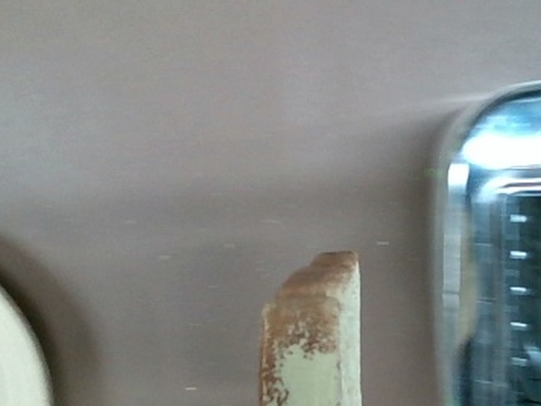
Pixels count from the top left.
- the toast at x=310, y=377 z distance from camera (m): 0.13
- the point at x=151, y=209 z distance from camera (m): 0.52
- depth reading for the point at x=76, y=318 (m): 0.55
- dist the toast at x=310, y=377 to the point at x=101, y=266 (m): 0.44
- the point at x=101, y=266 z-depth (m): 0.54
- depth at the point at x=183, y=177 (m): 0.51
